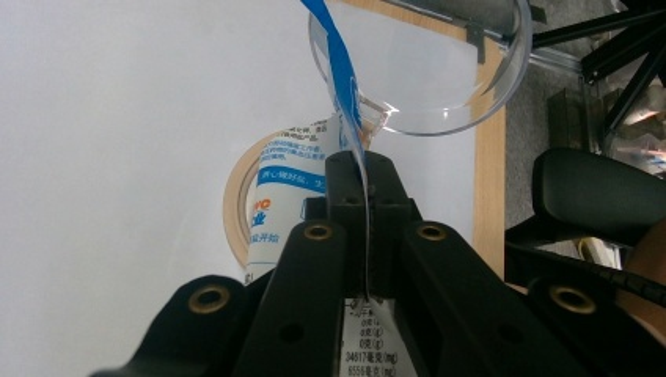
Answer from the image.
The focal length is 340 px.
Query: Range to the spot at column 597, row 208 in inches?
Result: 14.2 in.
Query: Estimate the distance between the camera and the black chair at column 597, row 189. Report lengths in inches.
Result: 14.4 in.
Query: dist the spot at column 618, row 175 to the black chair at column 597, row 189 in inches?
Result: 1.4 in.
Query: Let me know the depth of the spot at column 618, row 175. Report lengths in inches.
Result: 14.9 in.
